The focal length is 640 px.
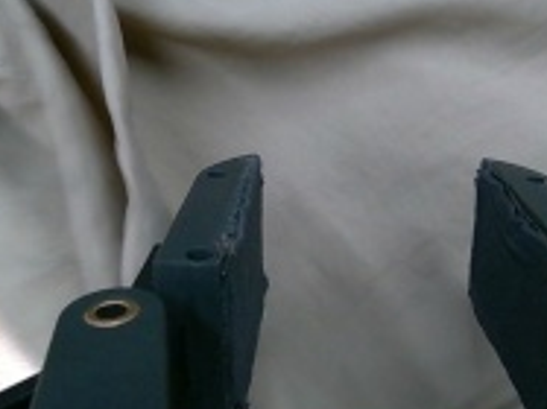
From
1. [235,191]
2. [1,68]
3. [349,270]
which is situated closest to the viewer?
[235,191]

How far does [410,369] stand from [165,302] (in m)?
0.045

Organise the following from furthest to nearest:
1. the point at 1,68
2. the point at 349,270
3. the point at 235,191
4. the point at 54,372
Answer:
the point at 1,68
the point at 349,270
the point at 235,191
the point at 54,372

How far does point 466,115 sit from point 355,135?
2.2 centimetres

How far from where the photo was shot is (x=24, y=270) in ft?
0.425

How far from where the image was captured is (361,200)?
12.0 cm

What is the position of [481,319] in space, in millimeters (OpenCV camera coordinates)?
(32, 18, 95)

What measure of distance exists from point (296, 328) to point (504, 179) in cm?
4.2

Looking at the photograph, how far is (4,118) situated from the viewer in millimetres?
157

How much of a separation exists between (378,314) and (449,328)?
0.012 m

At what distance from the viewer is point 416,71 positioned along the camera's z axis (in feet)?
0.434

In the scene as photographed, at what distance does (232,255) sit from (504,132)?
0.069m

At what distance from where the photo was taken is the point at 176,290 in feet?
0.242

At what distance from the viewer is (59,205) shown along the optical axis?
0.135 m

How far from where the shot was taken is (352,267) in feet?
0.370

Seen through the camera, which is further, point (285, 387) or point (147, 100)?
point (147, 100)

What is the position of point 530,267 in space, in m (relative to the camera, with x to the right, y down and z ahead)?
(0.033, 0.008, 0.079)

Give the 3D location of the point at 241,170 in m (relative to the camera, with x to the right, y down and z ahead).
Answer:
(-0.005, -0.005, 0.095)

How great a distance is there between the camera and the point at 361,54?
139mm

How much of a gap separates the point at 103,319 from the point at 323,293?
0.048 metres

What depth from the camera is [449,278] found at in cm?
10.8

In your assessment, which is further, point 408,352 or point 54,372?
point 408,352

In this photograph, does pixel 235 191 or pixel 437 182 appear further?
pixel 437 182
